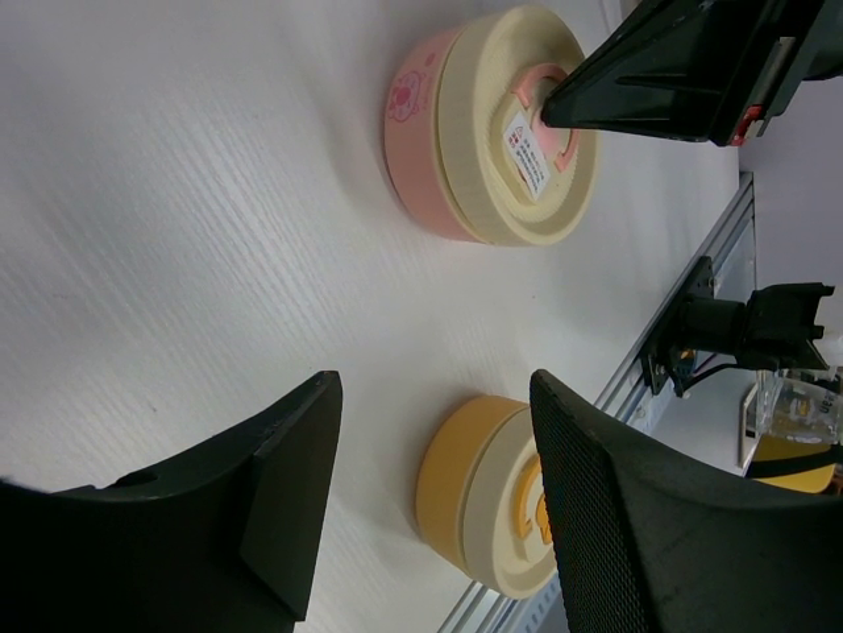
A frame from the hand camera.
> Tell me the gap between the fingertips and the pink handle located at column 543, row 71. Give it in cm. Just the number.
18.2
